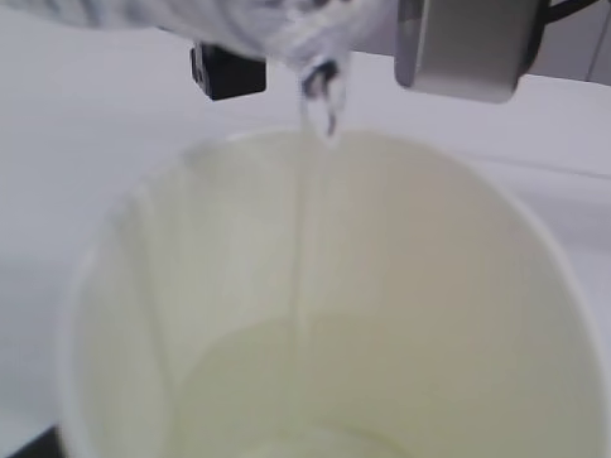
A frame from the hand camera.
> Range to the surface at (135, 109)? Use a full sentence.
The surface at (135, 109) lies at roughly 43.9 cm from the camera.
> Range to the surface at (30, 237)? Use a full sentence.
The surface at (30, 237) lies at roughly 30.7 cm from the camera.
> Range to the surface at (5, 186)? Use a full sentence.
The surface at (5, 186) lies at roughly 34.3 cm from the camera.
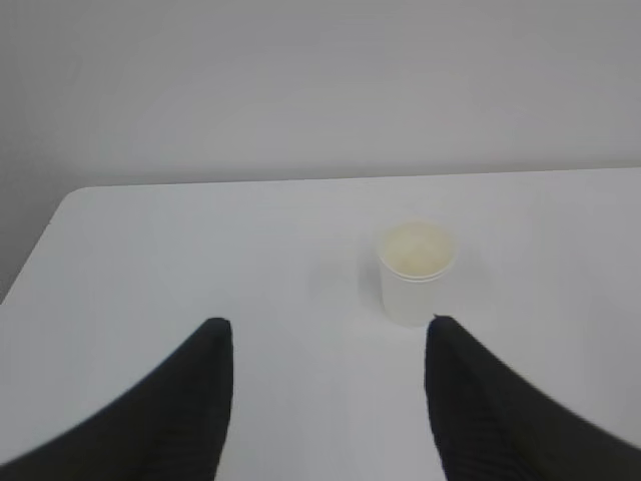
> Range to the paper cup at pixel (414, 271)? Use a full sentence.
The paper cup at pixel (414, 271) lies at roughly 44.4 cm from the camera.
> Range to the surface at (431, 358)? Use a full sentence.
The surface at (431, 358) lies at roughly 11.1 cm from the camera.
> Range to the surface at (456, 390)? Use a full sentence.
The surface at (456, 390) lies at roughly 9.8 cm from the camera.
